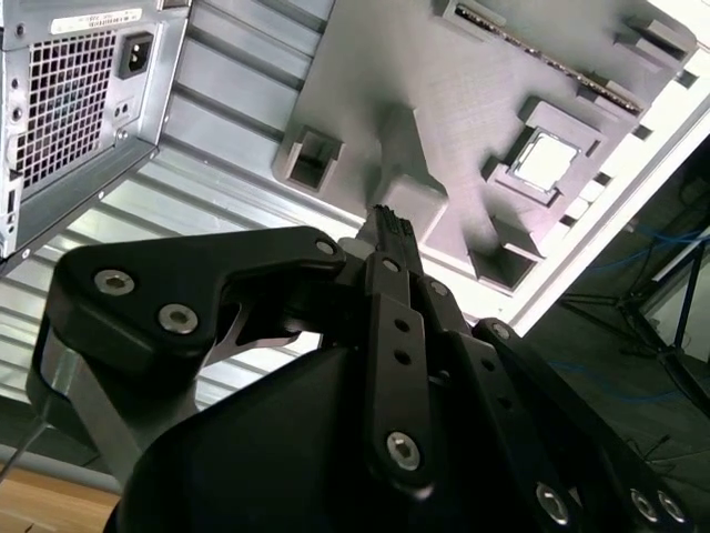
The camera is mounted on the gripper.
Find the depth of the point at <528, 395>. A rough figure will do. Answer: 10 cm
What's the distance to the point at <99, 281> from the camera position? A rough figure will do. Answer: 7 cm
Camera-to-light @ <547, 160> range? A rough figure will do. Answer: 31 cm
